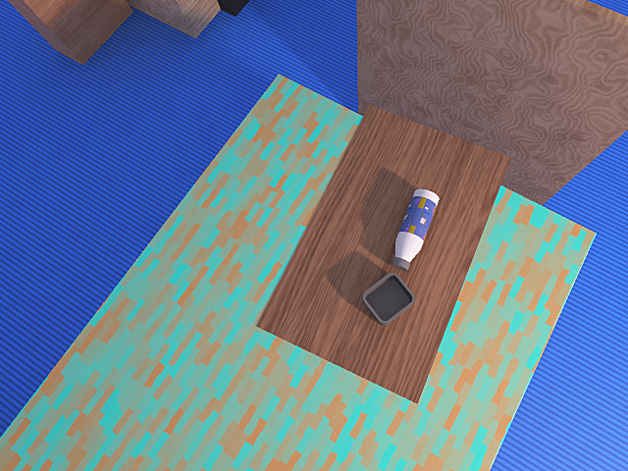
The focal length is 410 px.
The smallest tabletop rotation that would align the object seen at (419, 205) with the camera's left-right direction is 66 deg.
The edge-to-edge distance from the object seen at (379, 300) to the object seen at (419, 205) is 1.5 centimeters.
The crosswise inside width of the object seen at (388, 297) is 5.6 centimeters.
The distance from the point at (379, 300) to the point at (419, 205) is 18.0 centimeters.
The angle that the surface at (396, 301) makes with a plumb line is 90 deg.
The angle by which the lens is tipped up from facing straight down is 19 deg.
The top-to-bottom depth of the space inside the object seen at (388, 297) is 3.2 centimeters.
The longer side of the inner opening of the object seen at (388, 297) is 6.5 centimeters.
